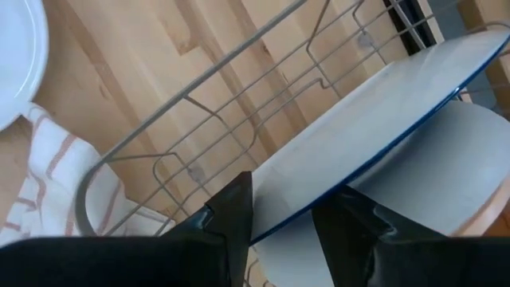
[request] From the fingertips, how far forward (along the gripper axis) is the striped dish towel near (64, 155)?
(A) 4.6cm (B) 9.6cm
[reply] (B) 9.6cm
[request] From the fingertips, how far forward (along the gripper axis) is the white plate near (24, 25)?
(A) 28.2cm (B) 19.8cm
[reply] (B) 19.8cm
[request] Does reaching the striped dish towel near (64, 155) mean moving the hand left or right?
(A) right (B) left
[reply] (B) left
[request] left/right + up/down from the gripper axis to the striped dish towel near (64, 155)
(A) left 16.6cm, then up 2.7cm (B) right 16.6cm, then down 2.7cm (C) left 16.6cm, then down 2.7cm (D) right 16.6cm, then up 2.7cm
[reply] (C) left 16.6cm, then down 2.7cm
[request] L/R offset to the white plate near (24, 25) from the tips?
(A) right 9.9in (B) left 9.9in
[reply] (B) left 9.9in
